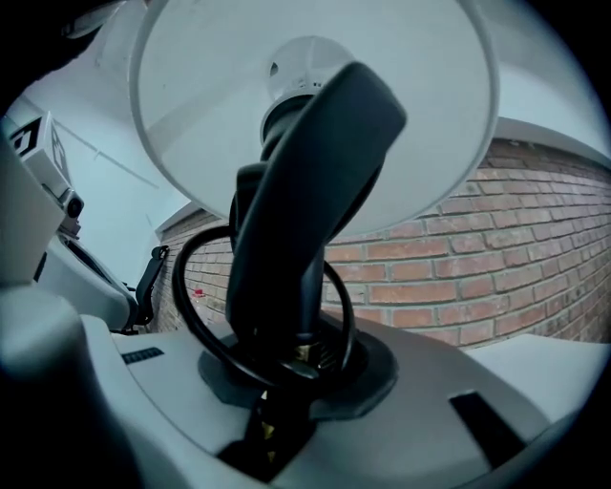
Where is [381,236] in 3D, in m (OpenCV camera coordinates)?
(0.222, -0.020, 0.394)

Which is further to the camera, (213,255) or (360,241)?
(213,255)

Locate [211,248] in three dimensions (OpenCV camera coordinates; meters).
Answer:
(-0.566, 0.033, 0.777)

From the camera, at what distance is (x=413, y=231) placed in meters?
0.353

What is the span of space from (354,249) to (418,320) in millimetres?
259

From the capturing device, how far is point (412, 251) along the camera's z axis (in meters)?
0.339

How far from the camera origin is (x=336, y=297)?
39.4 cm

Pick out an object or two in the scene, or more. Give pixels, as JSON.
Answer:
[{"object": "black cord", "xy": [205, 335]}]

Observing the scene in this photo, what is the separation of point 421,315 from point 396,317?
0.064 m

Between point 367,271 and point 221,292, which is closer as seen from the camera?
point 367,271

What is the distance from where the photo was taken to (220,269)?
26.51 inches

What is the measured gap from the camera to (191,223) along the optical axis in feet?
3.598

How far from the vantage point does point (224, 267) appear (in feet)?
2.165

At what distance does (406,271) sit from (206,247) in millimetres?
1015

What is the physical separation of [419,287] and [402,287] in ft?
0.149

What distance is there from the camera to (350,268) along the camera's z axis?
404 millimetres

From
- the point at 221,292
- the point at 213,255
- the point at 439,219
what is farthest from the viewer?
the point at 213,255

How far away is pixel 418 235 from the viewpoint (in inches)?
13.54
